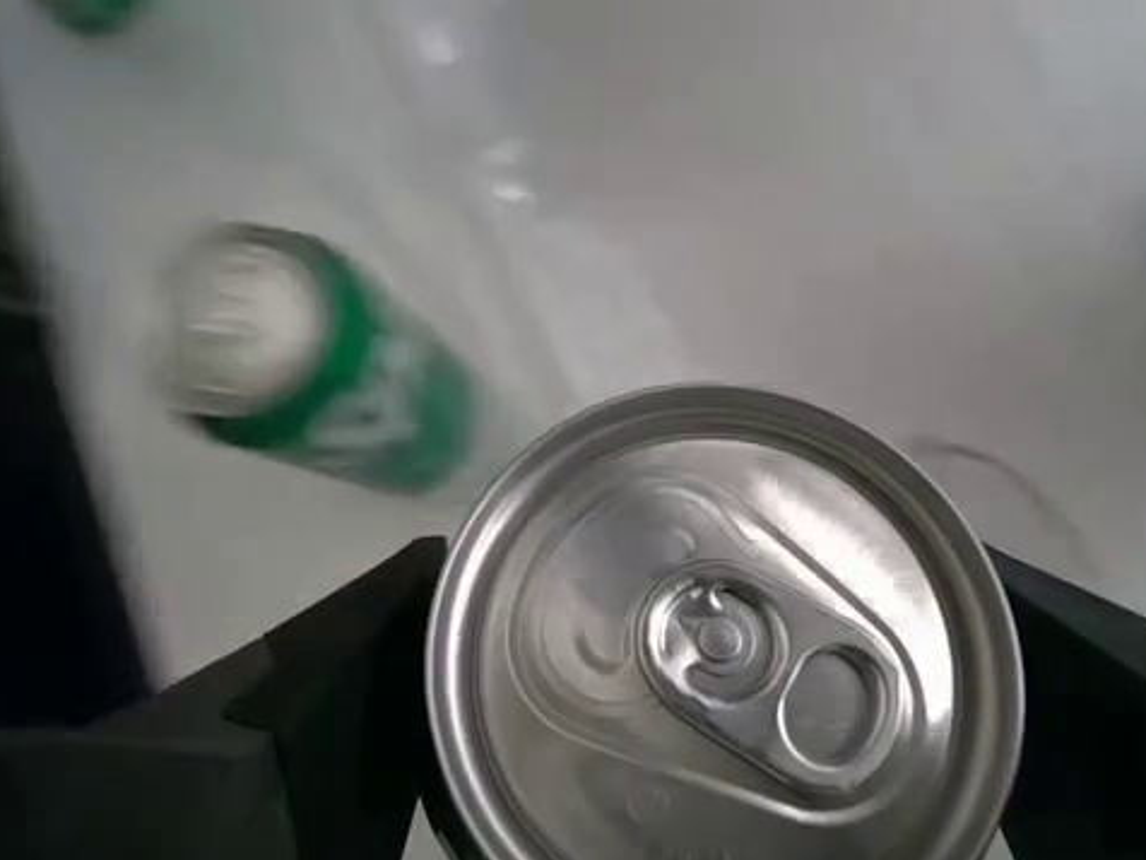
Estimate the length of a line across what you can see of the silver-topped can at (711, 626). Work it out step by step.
Actual span ≈ 6.0 cm
Opposite edges: (432, 626), (1012, 626)
Span in pixels = 1012 - 432 = 580 px
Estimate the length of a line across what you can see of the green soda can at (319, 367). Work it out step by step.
Actual span ≈ 5.8 cm
Opposite edges: (291, 460), (352, 264)
Span in pixels = sqrt((352 - 291)^2 + (460 - 264)^2) = 205 px
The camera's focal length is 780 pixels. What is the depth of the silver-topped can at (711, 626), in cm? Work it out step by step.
Distance = focal length * actual span / span in pixels = 780 * 6.0 / 580 = 8.1 cm
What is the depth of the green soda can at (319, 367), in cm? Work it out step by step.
Distance = focal length * actual span / span in pixels = 780 * 5.8 / 205 = 22.1 cm
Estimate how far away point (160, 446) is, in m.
0.347
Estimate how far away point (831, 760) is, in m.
0.077
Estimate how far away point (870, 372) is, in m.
0.305
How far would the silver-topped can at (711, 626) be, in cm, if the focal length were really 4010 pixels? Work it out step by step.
Distance = focal length * actual span / span in pixels = 4010 * 6.0 / 580 = 41.5 cm
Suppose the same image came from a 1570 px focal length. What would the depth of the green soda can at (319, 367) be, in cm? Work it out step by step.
Distance = focal length * actual span / span in pixels = 1570 * 5.8 / 205 = 44.4 cm
